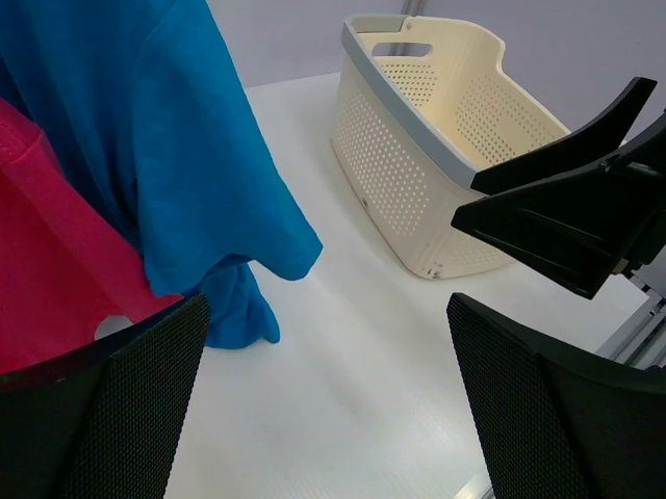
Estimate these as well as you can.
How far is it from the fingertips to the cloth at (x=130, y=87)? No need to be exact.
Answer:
about 0.15 m
